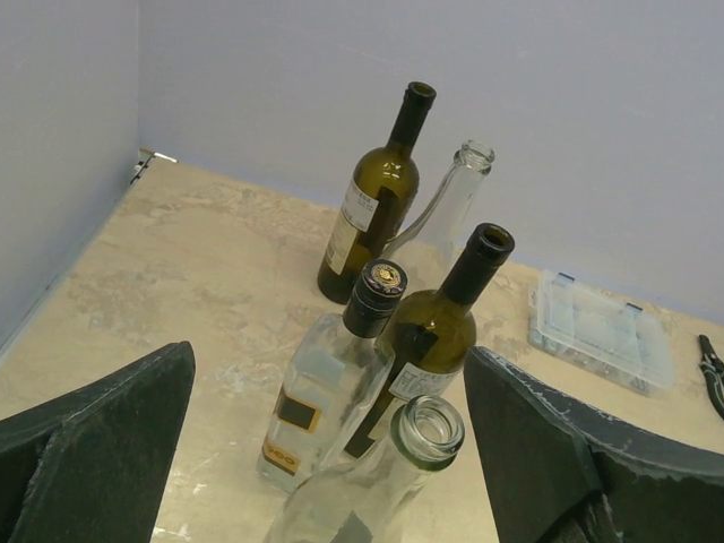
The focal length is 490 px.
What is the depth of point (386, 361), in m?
0.367
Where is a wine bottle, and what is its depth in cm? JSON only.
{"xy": [384, 186], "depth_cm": 52.4}
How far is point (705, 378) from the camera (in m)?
0.758
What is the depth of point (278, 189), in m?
0.782
